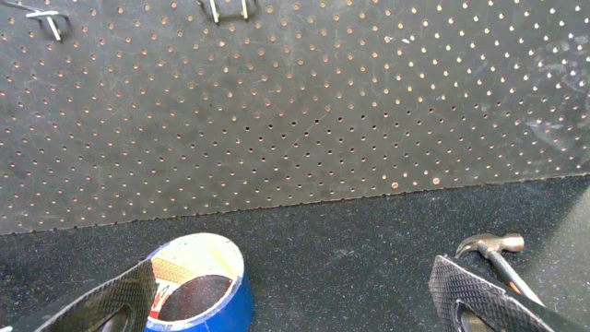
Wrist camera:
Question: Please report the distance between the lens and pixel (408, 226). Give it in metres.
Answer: 0.325 metres

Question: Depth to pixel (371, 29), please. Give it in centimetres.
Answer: 29.8 centimetres

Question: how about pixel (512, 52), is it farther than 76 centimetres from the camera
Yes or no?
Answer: no

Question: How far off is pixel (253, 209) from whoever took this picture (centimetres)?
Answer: 37.5 centimetres

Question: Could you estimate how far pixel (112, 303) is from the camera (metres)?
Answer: 0.075 metres

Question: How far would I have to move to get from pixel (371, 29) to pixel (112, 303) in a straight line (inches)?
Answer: 12.1 inches

